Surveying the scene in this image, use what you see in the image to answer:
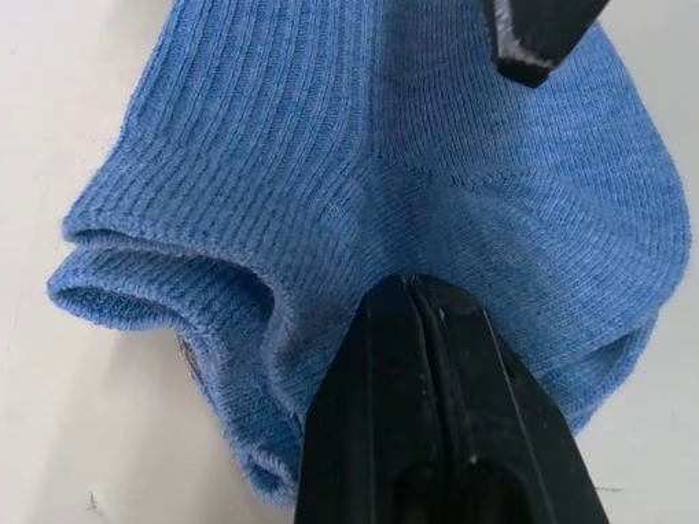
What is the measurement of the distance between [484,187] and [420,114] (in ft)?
0.07

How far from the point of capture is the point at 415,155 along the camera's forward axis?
10.3 cm

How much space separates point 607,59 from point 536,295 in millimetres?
57

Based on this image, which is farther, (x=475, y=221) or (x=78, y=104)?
(x=78, y=104)

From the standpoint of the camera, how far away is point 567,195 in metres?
0.10

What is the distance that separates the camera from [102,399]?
111 mm

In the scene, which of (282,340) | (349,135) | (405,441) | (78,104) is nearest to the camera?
(405,441)

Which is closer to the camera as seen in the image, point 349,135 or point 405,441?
point 405,441

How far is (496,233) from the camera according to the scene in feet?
0.31

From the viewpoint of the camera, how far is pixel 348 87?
106 mm

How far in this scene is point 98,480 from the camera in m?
0.10

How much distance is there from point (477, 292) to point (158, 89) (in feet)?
0.21

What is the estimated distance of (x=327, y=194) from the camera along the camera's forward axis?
3.65 inches

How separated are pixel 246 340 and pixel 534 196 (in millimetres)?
56

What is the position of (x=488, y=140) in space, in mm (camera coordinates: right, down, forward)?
(26, -23, 102)

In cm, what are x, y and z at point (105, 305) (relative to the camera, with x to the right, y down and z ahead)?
(-3.7, 0.6, 8.2)

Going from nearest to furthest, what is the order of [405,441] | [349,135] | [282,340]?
[405,441] → [282,340] → [349,135]

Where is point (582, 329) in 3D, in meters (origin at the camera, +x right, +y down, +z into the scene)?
(0.037, 0.011, 0.087)

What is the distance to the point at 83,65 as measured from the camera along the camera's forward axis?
0.459ft

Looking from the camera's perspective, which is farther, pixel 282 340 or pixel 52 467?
pixel 52 467

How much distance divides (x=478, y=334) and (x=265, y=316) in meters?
0.03

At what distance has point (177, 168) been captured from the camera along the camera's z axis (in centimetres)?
8.3

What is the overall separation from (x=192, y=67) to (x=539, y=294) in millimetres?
71
